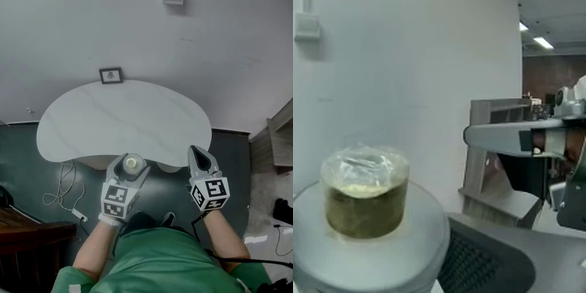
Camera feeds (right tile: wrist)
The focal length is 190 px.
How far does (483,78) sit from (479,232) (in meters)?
1.438

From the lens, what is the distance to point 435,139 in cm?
111.8

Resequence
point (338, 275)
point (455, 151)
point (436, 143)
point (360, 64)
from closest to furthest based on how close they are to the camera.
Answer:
point (338, 275) < point (360, 64) < point (436, 143) < point (455, 151)

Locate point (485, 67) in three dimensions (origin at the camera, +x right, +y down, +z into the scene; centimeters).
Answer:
(35.6, -55.8, 139.4)

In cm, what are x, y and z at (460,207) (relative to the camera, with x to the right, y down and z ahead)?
(16.7, 46.5, 152.6)

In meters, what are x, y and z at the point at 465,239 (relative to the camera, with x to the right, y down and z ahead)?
(0.011, 0.036, 0.077)

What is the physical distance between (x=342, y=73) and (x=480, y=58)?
1016mm

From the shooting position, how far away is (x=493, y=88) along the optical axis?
153.5 cm

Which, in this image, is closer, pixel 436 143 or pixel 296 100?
pixel 296 100

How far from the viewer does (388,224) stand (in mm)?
66

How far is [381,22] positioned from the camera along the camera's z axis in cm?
70.1

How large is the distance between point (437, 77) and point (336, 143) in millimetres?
644

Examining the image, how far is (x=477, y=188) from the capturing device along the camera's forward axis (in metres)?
1.390

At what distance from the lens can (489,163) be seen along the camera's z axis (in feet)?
4.815

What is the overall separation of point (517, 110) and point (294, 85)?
5.399 ft

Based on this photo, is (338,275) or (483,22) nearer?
(338,275)

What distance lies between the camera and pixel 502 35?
155.3cm

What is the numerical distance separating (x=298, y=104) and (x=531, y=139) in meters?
0.663

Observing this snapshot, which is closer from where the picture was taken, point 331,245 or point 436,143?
point 331,245

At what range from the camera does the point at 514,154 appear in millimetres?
208

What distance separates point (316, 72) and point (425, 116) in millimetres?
593

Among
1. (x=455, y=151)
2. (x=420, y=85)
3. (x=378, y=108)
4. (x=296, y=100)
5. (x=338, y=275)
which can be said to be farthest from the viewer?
(x=455, y=151)

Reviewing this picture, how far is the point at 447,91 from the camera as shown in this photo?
3.634 feet
